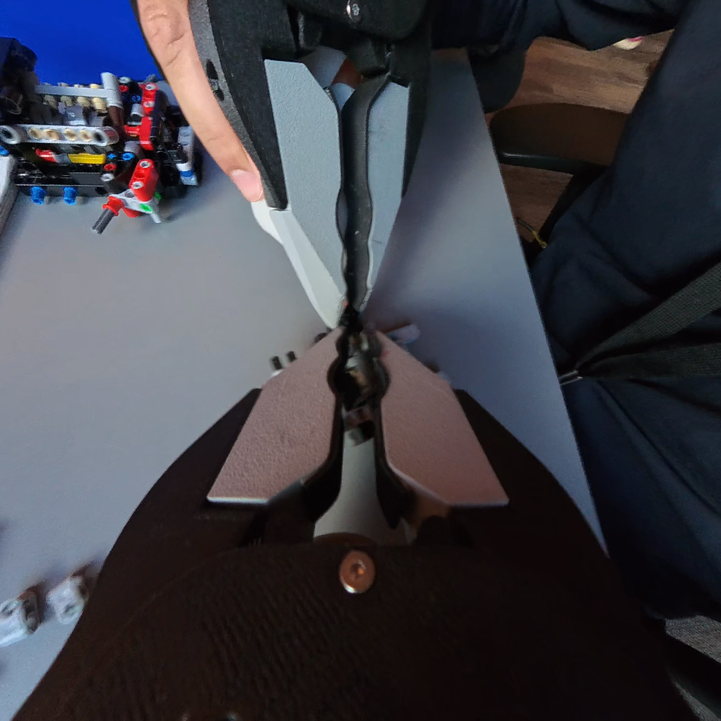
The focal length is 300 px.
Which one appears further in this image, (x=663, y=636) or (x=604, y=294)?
(x=663, y=636)

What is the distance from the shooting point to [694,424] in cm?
16.2

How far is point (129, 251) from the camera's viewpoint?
0.177 metres

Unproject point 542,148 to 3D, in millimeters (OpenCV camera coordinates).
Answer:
(195, -227, 324)

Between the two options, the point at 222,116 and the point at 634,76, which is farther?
the point at 634,76

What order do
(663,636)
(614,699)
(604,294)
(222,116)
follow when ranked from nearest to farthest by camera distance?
(614,699)
(222,116)
(604,294)
(663,636)

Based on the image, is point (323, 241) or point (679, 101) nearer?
point (323, 241)

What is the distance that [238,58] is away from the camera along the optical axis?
8.6cm

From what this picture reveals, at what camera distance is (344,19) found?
0.314 ft

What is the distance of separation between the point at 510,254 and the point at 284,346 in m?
0.180

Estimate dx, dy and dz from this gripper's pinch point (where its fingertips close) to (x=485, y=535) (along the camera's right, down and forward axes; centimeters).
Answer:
(2.4, 4.9, -9.4)

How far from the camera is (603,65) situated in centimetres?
176.9

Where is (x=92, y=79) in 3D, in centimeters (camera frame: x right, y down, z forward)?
(-18.8, -19.7, 21.2)

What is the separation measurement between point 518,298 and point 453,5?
22.4 cm

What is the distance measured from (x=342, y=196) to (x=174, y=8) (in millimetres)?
77

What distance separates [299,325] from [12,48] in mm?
197

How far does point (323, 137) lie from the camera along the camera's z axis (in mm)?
109

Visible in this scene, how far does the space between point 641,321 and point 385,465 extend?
191mm

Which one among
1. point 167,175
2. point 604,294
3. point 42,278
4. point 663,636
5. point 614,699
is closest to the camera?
point 614,699

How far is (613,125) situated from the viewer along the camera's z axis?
344 mm

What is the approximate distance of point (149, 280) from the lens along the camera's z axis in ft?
0.568

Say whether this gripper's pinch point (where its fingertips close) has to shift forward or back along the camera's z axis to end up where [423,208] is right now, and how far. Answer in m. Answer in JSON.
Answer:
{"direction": "forward", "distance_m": 0.076}

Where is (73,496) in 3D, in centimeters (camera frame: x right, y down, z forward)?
(-12.7, 6.0, 13.3)

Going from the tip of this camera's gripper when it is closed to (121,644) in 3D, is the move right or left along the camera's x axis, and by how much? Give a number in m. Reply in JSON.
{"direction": "left", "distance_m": 0.033}

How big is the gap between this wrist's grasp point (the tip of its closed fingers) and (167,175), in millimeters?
155

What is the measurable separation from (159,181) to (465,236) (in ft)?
0.667

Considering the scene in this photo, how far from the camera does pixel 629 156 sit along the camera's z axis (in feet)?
0.633
